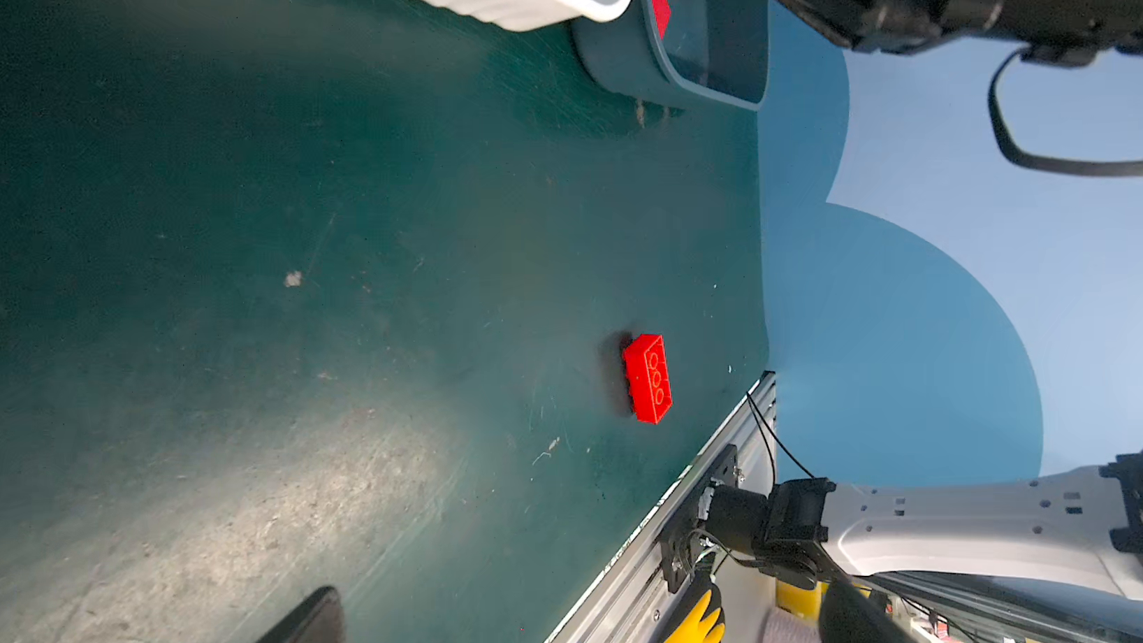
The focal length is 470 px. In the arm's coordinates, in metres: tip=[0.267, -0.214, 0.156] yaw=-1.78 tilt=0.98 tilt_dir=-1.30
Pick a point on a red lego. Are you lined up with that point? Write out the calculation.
Red lego: pixel (644, 356)
Where the gripper would land if lowered straight down: (270, 454)
Gap right in the picture ≈ 0.257 m
Gap up in the picture ≈ 0.010 m
Picture right, in the arm's axes = (cos(yaw), sin(yaw)) = (cos(-1.78), sin(-1.78)) = (-0.208, -0.978)
Picture up, in the arm's axes = (-sin(yaw), cos(yaw)) = (0.978, -0.208)
Move = gap right · picture right + gap up · picture up = 0.257 · (-0.208, -0.978) + 0.010 · (0.978, -0.208) = (-0.044, -0.253) m
New position = tip + move = (0.267, -0.214) + (-0.044, -0.253) = (0.223, -0.467) m
Length of the move = √((-0.044)² + (-0.253)²) = 0.257 m
Lined up (within 0.02 m)? 0.257 ≥ 0.02, so no
